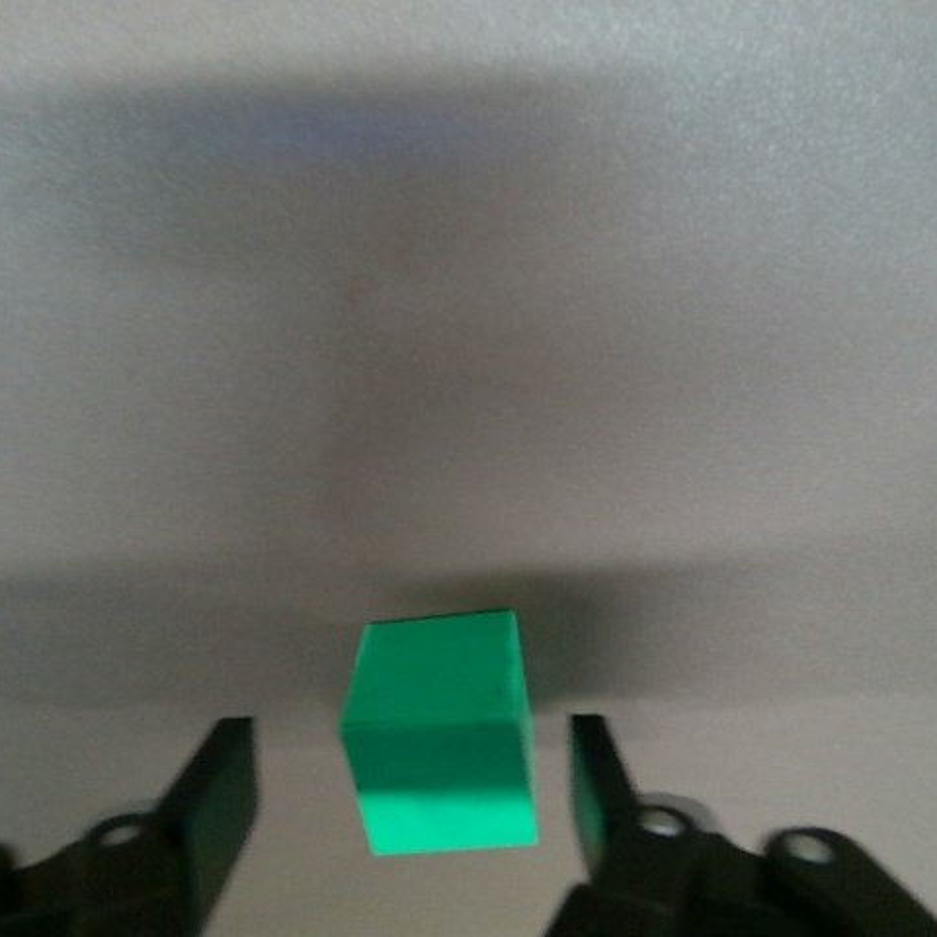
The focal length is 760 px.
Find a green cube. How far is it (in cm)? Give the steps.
Pixel: (440, 733)
Edges: (426, 616), (447, 850)
Apparent size = √((447 − 426)² + (850 − 616)²) = 235 px
True size ≈ 4.8 cm
Depth = focal length × true size ÷ apparent size = 760 × 4.8 ÷ 235 = 15.5 cm
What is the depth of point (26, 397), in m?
0.159
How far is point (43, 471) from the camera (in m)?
0.166
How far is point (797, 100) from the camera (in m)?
0.129
